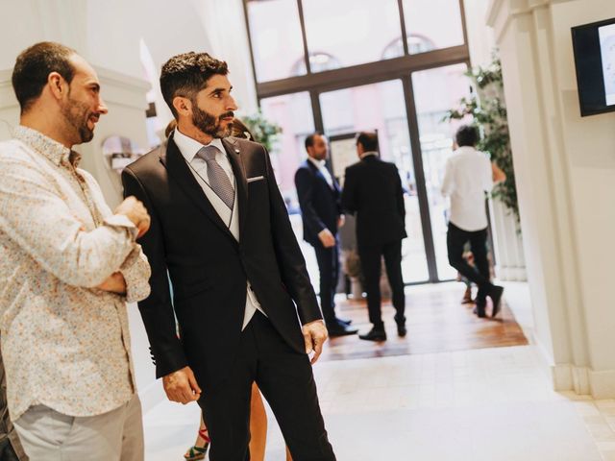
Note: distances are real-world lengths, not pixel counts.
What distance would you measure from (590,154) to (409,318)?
3.07 m

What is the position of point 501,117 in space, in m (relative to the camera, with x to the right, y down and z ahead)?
(1.93, -1.12, 6.67)

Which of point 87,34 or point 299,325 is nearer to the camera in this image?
point 299,325

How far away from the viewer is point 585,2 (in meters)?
3.34

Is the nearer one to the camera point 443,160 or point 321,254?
point 321,254

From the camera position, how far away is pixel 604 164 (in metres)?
3.40

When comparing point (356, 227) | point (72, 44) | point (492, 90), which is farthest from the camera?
point (492, 90)

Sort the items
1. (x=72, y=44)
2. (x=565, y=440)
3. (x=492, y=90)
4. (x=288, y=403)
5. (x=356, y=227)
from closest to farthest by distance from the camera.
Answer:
(x=288, y=403), (x=565, y=440), (x=72, y=44), (x=356, y=227), (x=492, y=90)

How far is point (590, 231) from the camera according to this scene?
11.3 ft

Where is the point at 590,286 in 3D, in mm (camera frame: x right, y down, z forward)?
(1470, 292, 3480)

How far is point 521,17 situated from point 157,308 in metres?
2.64

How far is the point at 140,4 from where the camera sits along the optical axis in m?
6.12

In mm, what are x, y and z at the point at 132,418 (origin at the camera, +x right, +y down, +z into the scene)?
(-447, 478, 1706)

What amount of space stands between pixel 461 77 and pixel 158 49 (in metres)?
3.41

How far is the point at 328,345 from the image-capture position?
561cm

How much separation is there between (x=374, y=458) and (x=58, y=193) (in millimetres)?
2202

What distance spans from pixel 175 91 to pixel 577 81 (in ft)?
7.33

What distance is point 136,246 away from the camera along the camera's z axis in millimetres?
1556

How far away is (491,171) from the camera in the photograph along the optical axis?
5855 millimetres

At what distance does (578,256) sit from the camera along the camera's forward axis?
3.48 metres

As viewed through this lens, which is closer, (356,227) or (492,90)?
(356,227)

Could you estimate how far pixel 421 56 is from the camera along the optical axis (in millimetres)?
7711

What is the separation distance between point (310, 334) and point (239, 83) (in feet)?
20.6
